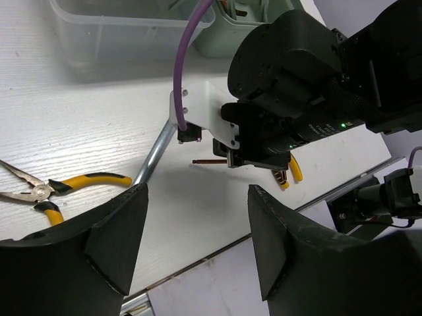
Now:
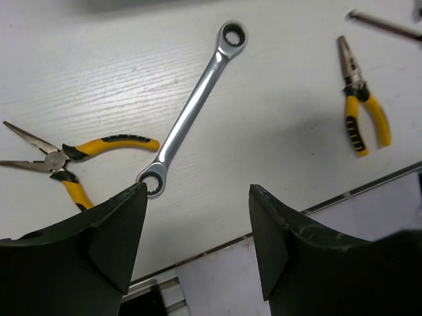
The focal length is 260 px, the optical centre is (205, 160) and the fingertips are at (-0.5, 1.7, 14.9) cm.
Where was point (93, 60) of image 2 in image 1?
[78, 116]
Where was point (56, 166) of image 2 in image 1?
[42, 197]
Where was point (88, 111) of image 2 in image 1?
[71, 154]
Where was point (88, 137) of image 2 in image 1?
[69, 174]
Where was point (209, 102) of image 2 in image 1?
[169, 148]
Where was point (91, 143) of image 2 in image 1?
[75, 178]
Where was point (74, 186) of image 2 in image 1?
[55, 214]
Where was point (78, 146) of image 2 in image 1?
[64, 180]
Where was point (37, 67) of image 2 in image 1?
[29, 119]
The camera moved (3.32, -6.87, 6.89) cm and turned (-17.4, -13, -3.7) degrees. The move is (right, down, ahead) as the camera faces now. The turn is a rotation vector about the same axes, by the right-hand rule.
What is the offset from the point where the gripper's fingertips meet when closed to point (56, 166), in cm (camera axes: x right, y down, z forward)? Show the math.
Match in image 1: (42, 197)
Lens distortion: small
With the camera's turn undone = (42, 197) rotated by (17.4, 13, 3.7) degrees = (115, 110)
Shift in x = 115 - 56 = 59 px
Pixels from centre = 115 - 205 = -90 px
Depth = (focal length × move right - pixels from centre × move ahead) / shift = (260 × 3.32 - (-90) × 6.89) / 59 = (863.2 - (-620.1)) / 59 = 1483.3 / 59 = 25.1 cm
Right of the camera ≈ -14.6 cm
Down from the camera ≈ 0.6 cm
From the fingertips = (right, down, depth) - fingertips = (-14.6, 0.6, 25.1) - (-0.5, 1.7, 14.9) = (-14.1, -1.1, 10.2) cm
Between the fingers? no
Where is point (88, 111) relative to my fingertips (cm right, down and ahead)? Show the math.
Match in image 1: (71, 154)
Lens distortion: small
With the camera's turn undone = (71, 154) rotated by (17.4, 13, 3.7) degrees = (137, 69)
Shift in x = 137 - 88 = 49 px
Pixels from centre = 137 - 205 = -68 px
Depth = (focal length × move right - pixels from centre × move ahead) / shift = (260 × 3.32 - (-68) × 6.89) / 49 = (863.2 - (-468.52)) / 49 = 1331.72 / 49 = 27.2 cm
Right of the camera = (x - centre x) × depth / focal length = (88 - 205) × 27.2 / 260 = -12.2 cm
Down from the camera = (y - centre y) × depth / focal length = (111 - 160) × 27.2 / 260 = -5.1 cm
From the fingertips = (right, down, depth) - fingertips = (-12.2, -5.1, 27.2) - (-0.5, 1.7, 14.9) = (-11.7, -6.8, 12.3) cm
Between the fingers? no
